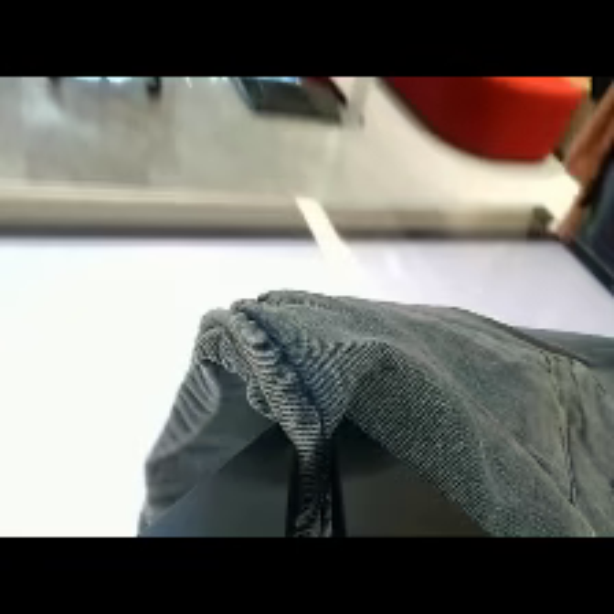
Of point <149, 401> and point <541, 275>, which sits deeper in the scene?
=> point <541, 275>
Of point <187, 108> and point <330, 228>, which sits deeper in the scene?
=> point <187, 108>
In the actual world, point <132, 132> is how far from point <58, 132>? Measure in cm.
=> 12.3
